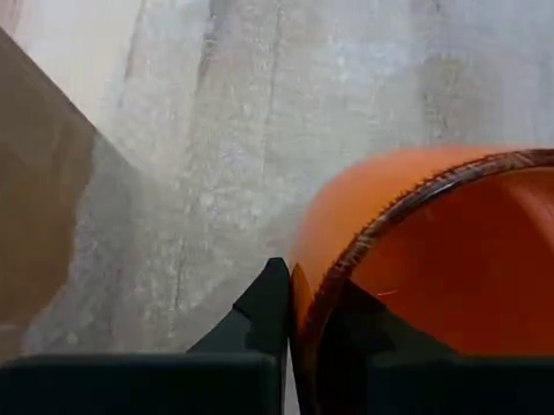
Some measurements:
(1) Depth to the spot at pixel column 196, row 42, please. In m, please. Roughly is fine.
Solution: It's 0.24 m away.
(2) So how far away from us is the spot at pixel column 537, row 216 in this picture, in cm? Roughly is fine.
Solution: 13 cm, roughly.
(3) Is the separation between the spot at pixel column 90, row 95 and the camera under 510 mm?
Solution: yes
